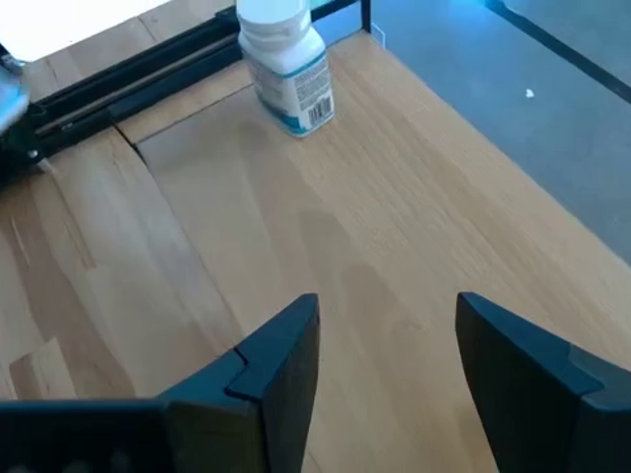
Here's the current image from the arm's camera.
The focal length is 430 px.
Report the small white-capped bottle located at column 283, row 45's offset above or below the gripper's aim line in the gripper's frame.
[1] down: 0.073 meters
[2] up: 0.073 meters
[2]

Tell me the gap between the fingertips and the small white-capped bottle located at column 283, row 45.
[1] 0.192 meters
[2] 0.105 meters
[1]

